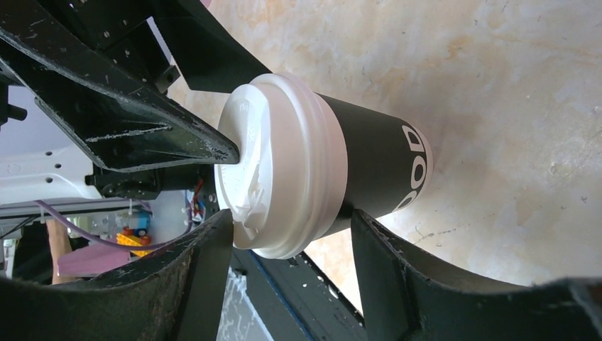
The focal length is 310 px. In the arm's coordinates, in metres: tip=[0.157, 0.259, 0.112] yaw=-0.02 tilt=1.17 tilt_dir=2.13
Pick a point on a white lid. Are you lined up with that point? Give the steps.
White lid: at (281, 190)
Where the gripper would land if lowered straight down: (293, 214)
Offset right in the picture ~ 0.018 m, after correcting for the viewing angle (in raw pixels, the point is left of the landing spot)
Offset up in the picture ~ 0.013 m
Picture right, in the arm's axes = (cos(yaw), sin(yaw)) = (cos(-0.02), sin(-0.02)) = (1.000, -0.020)
Picture up, in the arm's axes = (-sin(yaw), cos(yaw)) = (0.020, 1.000)
Move = offset right * picture right + offset up * picture up = 0.018 * (1.000, -0.020) + 0.013 * (0.020, 1.000) = (0.018, 0.013) m
Goal = tip + move = (0.157, 0.259) + (0.018, 0.013) = (0.175, 0.272) m
Length of the move = sqrt(0.018**2 + 0.013**2) = 0.022 m
Lined up (within 0.02 m)? 0.022 >= 0.02, so no
